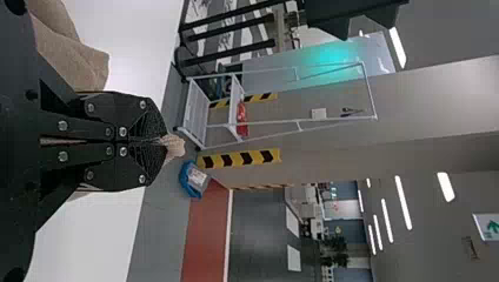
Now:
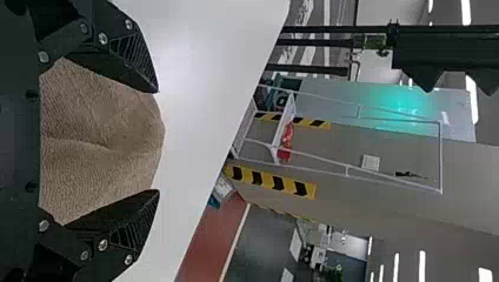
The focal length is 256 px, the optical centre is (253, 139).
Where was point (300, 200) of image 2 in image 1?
[271, 167]
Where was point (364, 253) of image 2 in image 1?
[358, 211]
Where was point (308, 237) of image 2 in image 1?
[302, 212]
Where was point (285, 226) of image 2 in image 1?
[275, 207]
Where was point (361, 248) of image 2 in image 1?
[354, 208]
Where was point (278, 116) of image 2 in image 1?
[229, 100]
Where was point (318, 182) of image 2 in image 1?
[280, 145]
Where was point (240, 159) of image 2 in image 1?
[207, 148]
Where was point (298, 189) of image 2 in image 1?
[265, 157]
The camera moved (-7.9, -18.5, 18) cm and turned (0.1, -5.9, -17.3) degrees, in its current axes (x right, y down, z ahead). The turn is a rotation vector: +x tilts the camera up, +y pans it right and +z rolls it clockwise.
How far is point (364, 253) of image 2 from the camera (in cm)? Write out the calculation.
Same point in image 1: (358, 211)
Lens distortion: small
Without the rotation = (358, 211) rotated by (-0.1, 5.9, 17.3) degrees = (362, 248)
Shift in y = 248 - 253 = -5 px, too small to triangulate
Depth ≈ 1153.1 cm
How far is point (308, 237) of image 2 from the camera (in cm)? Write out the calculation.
Same point in image 1: (302, 212)
Lens distortion: small
Without the rotation = (302, 212) rotated by (-0.1, 5.9, 17.3) degrees = (305, 230)
Shift in y = 230 - 237 = -7 px, too small to triangulate
Depth ≈ 771.1 cm
